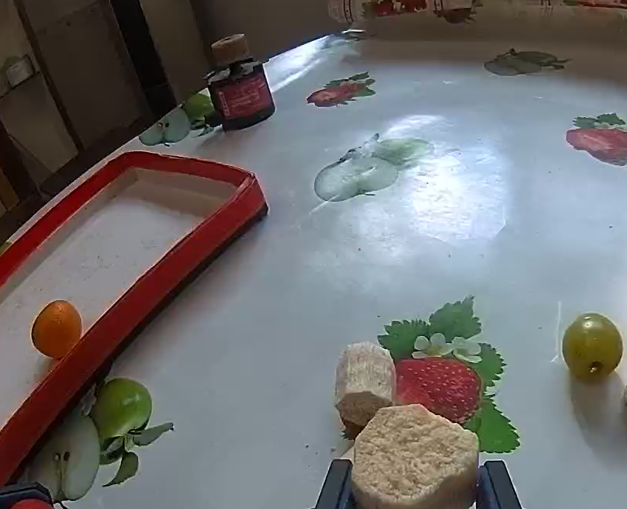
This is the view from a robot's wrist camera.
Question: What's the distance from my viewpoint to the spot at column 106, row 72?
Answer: about 194.4 centimeters

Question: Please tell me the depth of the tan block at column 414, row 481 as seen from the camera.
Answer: about 9.2 centimeters

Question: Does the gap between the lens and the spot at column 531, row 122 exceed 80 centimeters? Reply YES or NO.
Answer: NO

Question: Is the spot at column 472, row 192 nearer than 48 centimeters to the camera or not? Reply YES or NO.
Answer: YES

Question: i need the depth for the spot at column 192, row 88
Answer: about 200.1 centimeters

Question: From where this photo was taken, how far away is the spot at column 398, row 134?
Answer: about 37.0 centimeters

